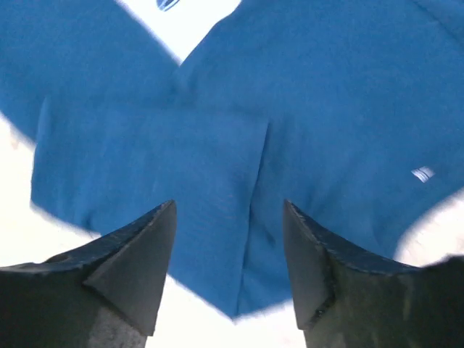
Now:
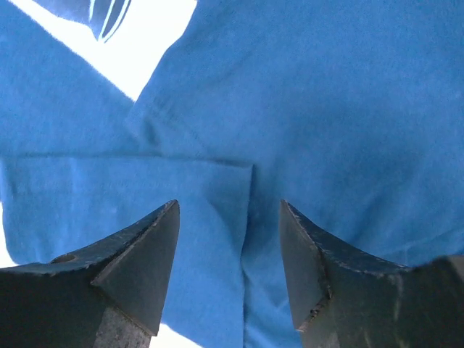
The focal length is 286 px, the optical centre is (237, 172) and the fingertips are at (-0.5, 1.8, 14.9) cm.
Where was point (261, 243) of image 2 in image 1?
[269, 183]
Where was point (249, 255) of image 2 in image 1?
[258, 195]
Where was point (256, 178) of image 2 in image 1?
[270, 132]
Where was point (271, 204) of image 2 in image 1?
[280, 153]
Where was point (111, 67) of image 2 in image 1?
[167, 30]
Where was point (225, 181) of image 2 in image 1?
[244, 135]
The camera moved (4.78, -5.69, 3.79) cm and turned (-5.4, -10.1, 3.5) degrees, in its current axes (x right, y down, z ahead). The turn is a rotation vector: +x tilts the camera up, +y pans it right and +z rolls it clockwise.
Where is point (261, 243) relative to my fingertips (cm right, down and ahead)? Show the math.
Same point in image 1: (269, 183)
Lens distortion: small
Without the rotation = (269, 183) rotated by (5.4, 10.1, -3.5) degrees = (322, 152)
Disparity in y = 152 - 243 = -91 px
Pixels from centre = 152 - 172 = -20 px
Depth = (focal length * move down - pixels from centre * move ahead) / disparity = (286 * (-5.69) - (-20) * 3.79) / (-91) = (-1627.34 - (-75.8)) / (-91) = -1551.54 / (-91) = 17.0 cm
Right of the camera = (x - centre x) * depth / focal length = (261 - 237) * 17.0 / 286 = 1.4 cm
Down from the camera = (y - centre y) * depth / focal length = (243 - 172) * 17.0 / 286 = 4.2 cm
From the fingertips = (right, down, depth) - fingertips = (1.4, 4.2, 17.0) - (-0.5, 1.8, 14.9) = (1.9, 2.4, 2.1) cm
Would the fingertips close on that exact spot? no
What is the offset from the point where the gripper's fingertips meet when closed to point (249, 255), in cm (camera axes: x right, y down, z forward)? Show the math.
Same point in image 1: (258, 195)
Lens distortion: small
Without the rotation = (258, 195) rotated by (5.4, 10.1, -3.5) degrees = (310, 165)
Disparity in y = 165 - 255 = -90 px
Pixels from centre = 165 - 172 = -7 px
Depth = (focal length * move down - pixels from centre * move ahead) / disparity = (286 * (-5.69) - (-7) * 3.79) / (-90) = (-1627.34 - (-26.53)) / (-90) = -1600.81 / (-90) = 17.8 cm
Right of the camera = (x - centre x) * depth / focal length = (249 - 237) * 17.8 / 286 = 0.7 cm
Down from the camera = (y - centre y) * depth / focal length = (255 - 172) * 17.8 / 286 = 5.2 cm
From the fingertips = (right, down, depth) - fingertips = (0.7, 5.2, 17.8) - (-0.5, 1.8, 14.9) = (1.2, 3.4, 2.9) cm
Would the fingertips close on that exact spot? no
